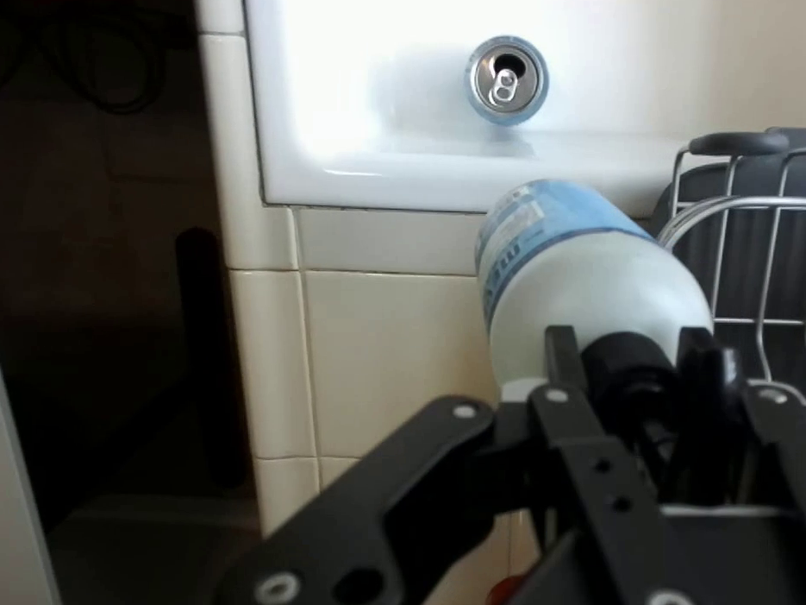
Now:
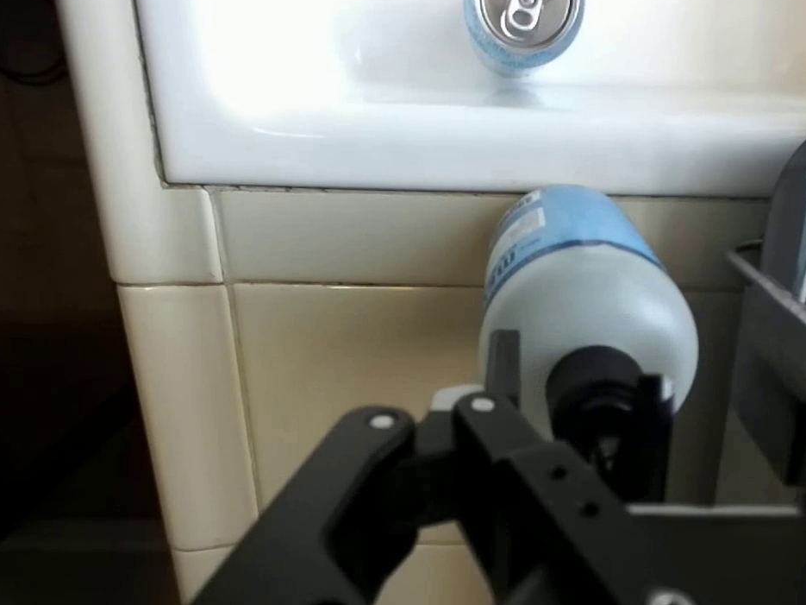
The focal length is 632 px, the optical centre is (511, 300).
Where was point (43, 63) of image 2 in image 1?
[130, 96]
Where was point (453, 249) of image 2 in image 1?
[450, 250]
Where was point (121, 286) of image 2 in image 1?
[232, 270]
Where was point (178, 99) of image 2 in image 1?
[277, 151]
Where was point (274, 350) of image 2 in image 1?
[329, 317]
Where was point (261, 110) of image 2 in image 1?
[328, 158]
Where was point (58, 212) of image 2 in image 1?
[135, 223]
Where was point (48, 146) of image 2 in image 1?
[130, 166]
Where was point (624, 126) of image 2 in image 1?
[563, 171]
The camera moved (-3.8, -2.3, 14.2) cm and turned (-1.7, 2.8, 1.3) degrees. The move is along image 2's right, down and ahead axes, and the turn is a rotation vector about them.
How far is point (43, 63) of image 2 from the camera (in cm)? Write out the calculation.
In image 1: (130, 96)
Lens distortion: small
Corrected for the turn = (130, 96) rotated by (1.7, -2.8, -1.3) degrees = (77, 78)
Parallax in x = 77 − 43 = 34 px
Pixels from centre = 77 − 511 = -434 px
Depth = (focal length × move right − pixels from centre × move ahead) ÷ parallax = (632 × (-3.8) − (-434) × 14.2) ÷ 34 = (-2401.6 − (-6162.8)) ÷ 34 = 3761.2 ÷ 34 = 110.6 cm
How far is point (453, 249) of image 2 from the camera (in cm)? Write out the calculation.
In image 1: (450, 250)
Lens distortion: small
Corrected for the turn = (450, 250) rotated by (1.7, -2.8, -1.3) degrees = (417, 232)
Parallax in x = 417 − 453 = -36 px
Pixels from centre = 417 − 511 = -94 px
Depth = (focal length × move right − pixels from centre × move ahead) ÷ parallax = (632 × (-3.8) − (-94) × 14.2) ÷ (-36) = (-2401.6 − (-1334.8)) ÷ (-36) = -1066.8 ÷ (-36) = 29.6 cm
